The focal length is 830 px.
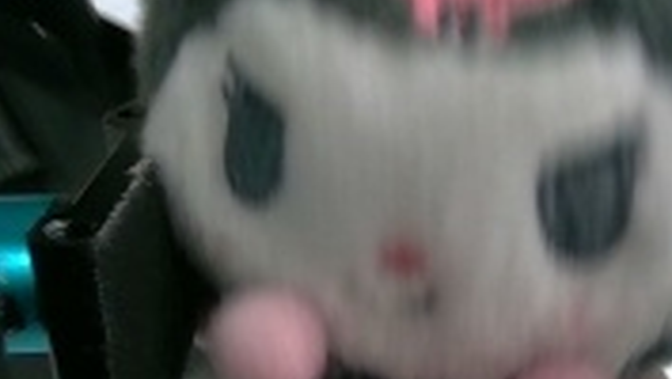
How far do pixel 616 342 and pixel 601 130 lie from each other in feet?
0.072

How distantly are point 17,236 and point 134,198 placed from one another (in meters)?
0.013

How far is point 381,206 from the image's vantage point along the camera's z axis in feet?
0.258

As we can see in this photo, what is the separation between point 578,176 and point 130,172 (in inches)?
1.78

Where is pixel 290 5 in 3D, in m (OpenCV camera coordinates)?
(-0.004, -0.018, 0.079)

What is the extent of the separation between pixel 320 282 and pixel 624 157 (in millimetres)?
32

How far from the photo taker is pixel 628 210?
0.255 ft

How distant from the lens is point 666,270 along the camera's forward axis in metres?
0.080

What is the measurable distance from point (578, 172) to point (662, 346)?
2.2 centimetres

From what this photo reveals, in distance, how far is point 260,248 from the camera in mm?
84

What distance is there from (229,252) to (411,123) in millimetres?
24

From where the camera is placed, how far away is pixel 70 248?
76 millimetres

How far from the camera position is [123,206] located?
8.1 cm

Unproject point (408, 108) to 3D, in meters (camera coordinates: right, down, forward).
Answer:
(0.007, -0.007, 0.076)

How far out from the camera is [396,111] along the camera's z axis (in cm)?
7.6

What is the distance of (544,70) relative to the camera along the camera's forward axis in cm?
7.5

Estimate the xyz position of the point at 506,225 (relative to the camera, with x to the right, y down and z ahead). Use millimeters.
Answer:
(16, 3, 77)

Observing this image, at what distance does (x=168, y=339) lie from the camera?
0.294 feet
